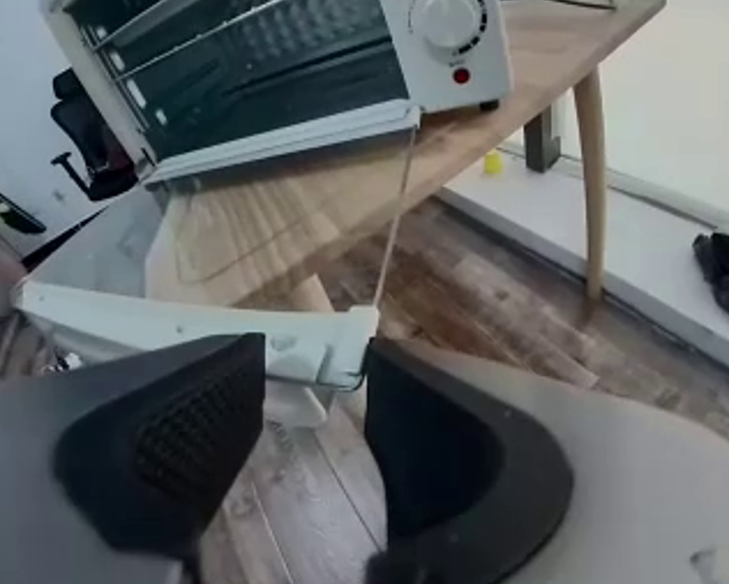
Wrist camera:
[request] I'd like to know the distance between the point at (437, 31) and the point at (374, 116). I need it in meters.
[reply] 0.089
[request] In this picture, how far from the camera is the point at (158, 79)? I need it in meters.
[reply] 0.315
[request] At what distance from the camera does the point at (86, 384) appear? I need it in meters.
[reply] 0.067
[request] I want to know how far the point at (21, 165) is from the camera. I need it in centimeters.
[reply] 160.2
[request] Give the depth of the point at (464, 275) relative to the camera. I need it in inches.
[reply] 41.6
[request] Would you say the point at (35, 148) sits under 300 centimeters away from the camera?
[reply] Yes.
